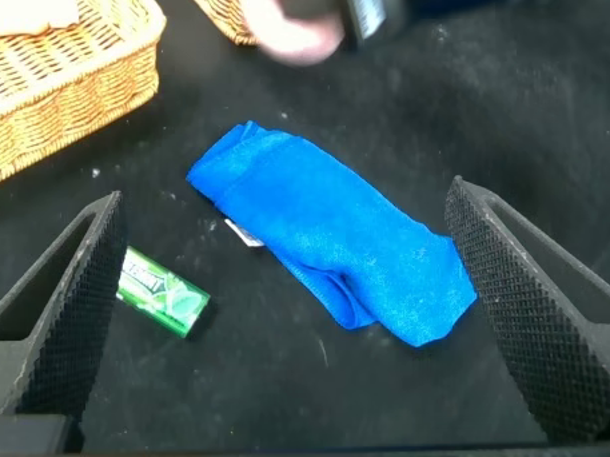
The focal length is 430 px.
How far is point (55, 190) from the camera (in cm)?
29.8
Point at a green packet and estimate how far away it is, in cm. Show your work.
Location: (155, 290)
Opposite edges: (144, 314), (170, 271)
Size in the image = √((170 − 144)² + (314 − 271)²) = 50 px
True size ≈ 3.0 cm
Depth = focal length × true size ÷ size in the image = 430 × 3.0 ÷ 50 = 25.8 cm
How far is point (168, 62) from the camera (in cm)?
36.2
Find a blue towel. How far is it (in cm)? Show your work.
Location: (381, 269)
Opposite edges: (207, 151), (454, 322)
Size in the image = √((454 − 207)² + (322 − 151)²) = 300 px
True size ≈ 19.8 cm
Depth = focal length × true size ÷ size in the image = 430 × 19.8 ÷ 300 = 28.4 cm
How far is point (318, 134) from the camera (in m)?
0.366
